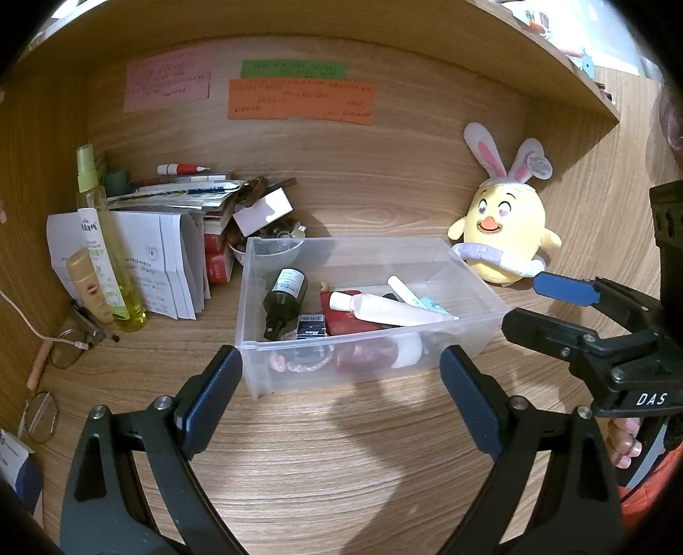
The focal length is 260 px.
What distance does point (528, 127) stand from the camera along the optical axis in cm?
35.2

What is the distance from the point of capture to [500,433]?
5.7 centimetres

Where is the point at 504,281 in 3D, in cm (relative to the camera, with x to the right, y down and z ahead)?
(26.6, 0.9, 36.9)

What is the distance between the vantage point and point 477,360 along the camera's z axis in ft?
0.880

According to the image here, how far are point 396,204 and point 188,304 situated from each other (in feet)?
1.152

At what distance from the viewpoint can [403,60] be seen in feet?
0.941

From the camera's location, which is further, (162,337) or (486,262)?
(486,262)

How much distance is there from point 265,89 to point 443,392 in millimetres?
433

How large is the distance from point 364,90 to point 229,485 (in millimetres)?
477

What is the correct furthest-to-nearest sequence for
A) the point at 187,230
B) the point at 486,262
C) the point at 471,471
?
the point at 486,262 → the point at 187,230 → the point at 471,471

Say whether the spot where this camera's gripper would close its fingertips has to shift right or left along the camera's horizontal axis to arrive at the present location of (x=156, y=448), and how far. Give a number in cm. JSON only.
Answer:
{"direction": "left", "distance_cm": 5.0}

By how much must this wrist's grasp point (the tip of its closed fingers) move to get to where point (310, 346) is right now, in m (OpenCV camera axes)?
(-0.022, 0.015, 0.049)

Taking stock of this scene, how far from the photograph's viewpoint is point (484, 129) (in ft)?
1.137

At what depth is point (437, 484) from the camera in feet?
0.498

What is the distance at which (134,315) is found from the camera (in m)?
0.238

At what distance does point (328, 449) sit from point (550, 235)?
0.396 meters

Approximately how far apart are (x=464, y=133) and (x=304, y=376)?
17.29 inches

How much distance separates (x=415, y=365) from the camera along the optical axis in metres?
0.239

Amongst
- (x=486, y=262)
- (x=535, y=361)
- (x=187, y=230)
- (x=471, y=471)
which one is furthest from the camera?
(x=486, y=262)

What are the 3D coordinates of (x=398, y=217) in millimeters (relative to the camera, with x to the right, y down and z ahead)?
(101, -101, 445)

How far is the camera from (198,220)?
26.0cm

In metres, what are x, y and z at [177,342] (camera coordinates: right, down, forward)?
(-0.183, 0.074, 0.246)

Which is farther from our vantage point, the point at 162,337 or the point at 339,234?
the point at 339,234

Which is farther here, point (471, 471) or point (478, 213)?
point (478, 213)

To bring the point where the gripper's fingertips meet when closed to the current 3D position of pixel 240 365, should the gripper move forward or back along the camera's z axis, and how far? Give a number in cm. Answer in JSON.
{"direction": "back", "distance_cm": 2.3}

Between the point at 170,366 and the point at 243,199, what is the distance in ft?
0.706

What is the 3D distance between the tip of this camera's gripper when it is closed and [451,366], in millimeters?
57
